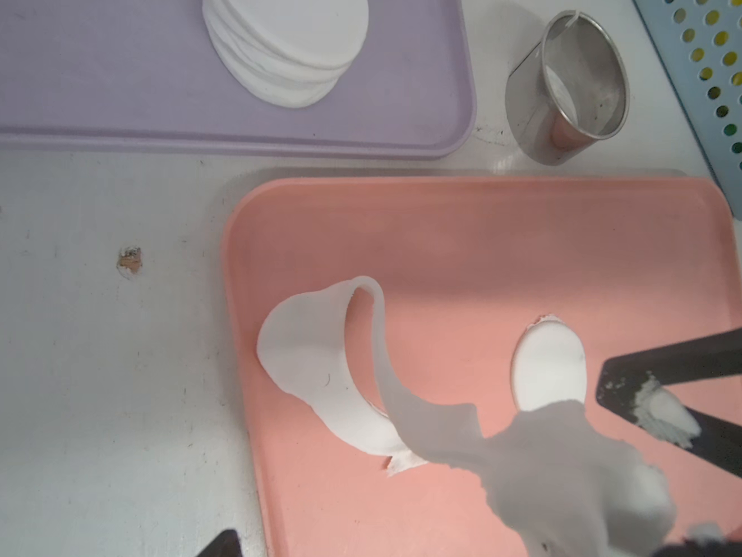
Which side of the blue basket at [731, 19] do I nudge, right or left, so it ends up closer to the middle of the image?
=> Right
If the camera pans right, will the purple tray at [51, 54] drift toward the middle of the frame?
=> No
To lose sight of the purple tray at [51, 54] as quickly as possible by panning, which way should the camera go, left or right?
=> Right
